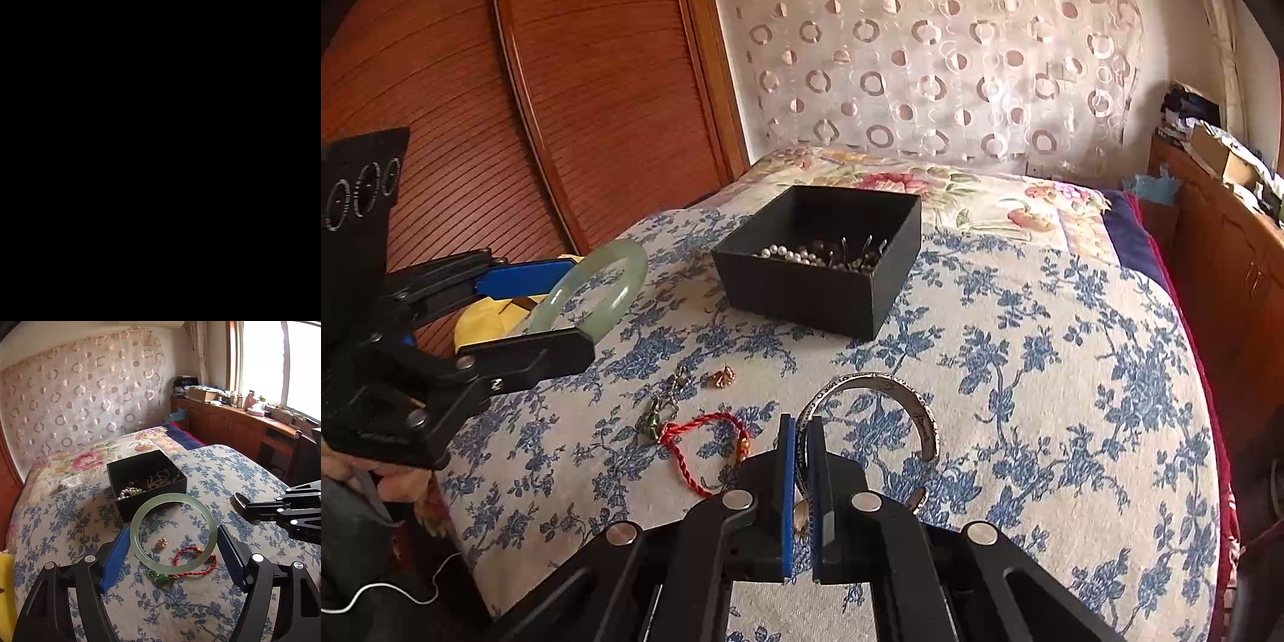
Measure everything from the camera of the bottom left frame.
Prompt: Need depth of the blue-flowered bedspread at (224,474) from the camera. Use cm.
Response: 35.6 cm

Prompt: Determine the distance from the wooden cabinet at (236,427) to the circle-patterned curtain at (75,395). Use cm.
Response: 190.1 cm

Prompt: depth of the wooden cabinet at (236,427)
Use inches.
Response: 50.9 in

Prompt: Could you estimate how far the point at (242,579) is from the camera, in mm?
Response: 58 mm

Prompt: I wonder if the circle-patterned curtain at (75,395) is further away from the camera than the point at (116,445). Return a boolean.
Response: true

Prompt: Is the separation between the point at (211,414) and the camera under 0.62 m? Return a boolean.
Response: false

